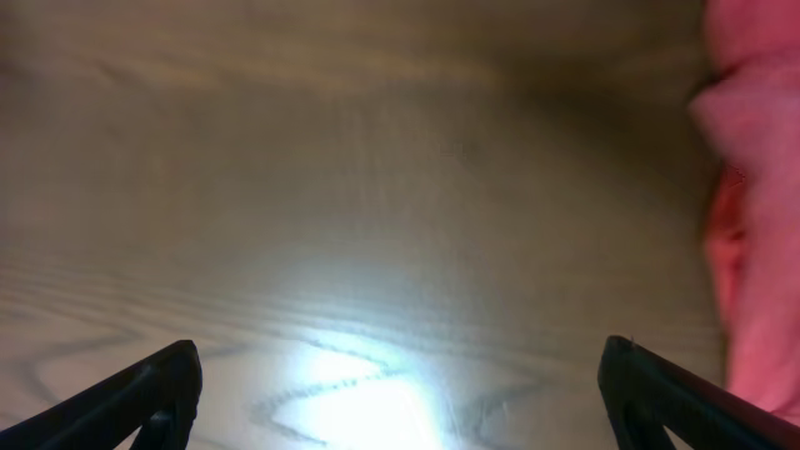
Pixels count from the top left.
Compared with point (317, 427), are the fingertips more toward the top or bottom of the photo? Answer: top
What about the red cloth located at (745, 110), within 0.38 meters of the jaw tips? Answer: yes
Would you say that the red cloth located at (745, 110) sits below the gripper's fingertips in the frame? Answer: no
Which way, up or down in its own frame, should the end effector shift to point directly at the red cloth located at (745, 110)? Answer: up
